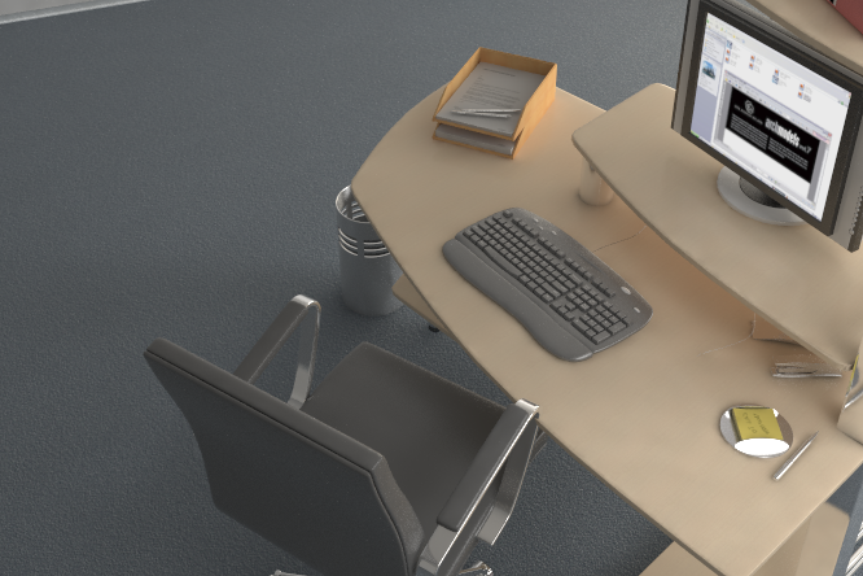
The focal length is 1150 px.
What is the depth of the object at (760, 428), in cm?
216.8
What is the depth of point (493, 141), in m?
3.042
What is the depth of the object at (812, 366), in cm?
227.3
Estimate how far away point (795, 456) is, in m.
2.115
